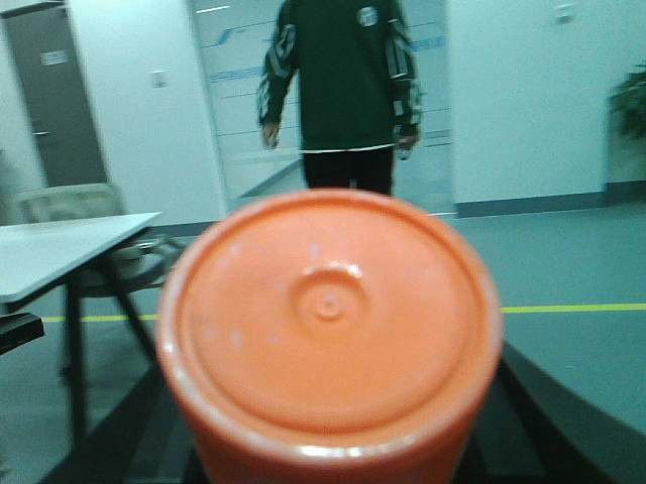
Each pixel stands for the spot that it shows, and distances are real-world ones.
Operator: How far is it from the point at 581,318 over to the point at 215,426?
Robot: They're about 223.4 centimeters apart.
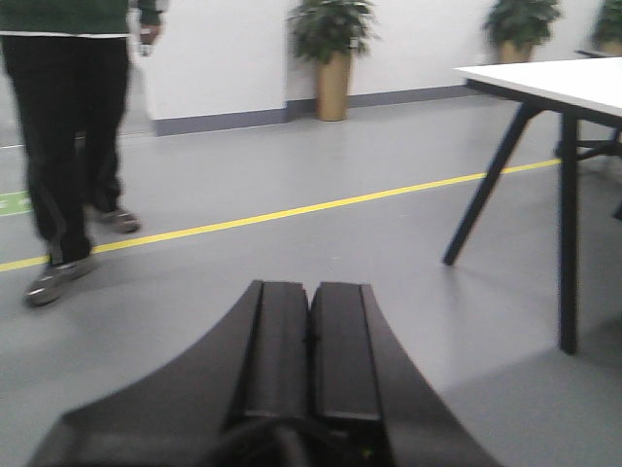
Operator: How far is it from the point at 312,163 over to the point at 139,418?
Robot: They're about 283.1 centimeters apart.
